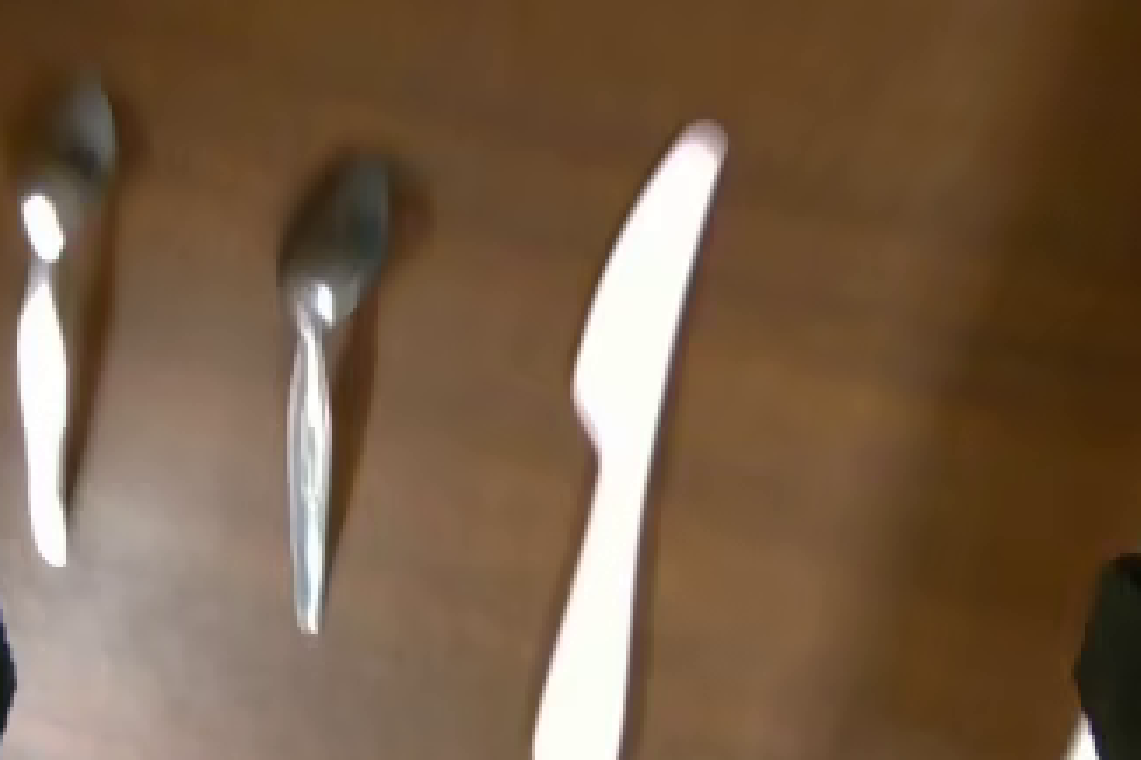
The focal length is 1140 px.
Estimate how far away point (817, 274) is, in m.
0.269
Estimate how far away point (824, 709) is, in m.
0.281
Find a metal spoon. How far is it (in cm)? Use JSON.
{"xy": [344, 232], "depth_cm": 29.3}
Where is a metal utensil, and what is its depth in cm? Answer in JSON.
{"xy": [71, 176], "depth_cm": 30.9}
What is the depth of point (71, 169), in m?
0.308
